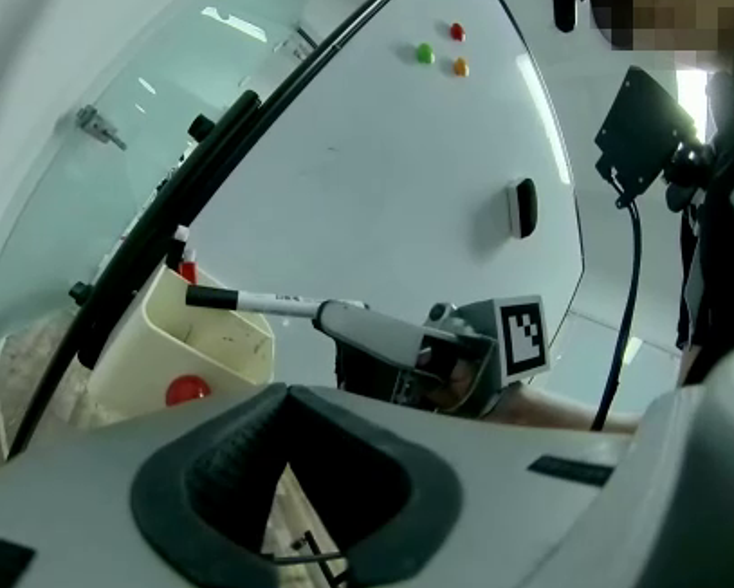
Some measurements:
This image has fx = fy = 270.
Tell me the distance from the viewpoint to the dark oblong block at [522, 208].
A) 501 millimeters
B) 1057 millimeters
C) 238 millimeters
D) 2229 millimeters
A) 501 millimeters
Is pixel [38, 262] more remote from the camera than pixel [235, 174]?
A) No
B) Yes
B) Yes
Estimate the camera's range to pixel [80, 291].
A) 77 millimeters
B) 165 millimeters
B) 165 millimeters
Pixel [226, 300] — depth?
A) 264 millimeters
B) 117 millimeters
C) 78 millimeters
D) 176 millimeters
D) 176 millimeters
